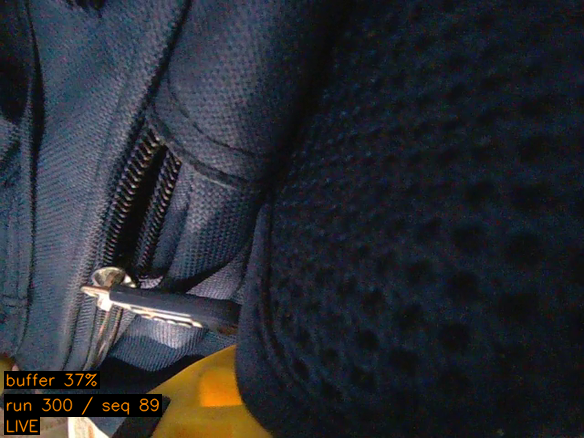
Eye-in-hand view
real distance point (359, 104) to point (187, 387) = 0.065 m
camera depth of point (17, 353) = 0.155 m
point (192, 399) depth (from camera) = 0.063 m
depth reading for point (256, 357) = 0.063 m
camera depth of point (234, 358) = 0.075 m
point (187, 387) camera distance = 0.066 m
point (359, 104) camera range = 0.073 m
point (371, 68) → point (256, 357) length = 0.060 m
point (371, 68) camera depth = 0.072 m
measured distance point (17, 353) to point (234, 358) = 0.139 m
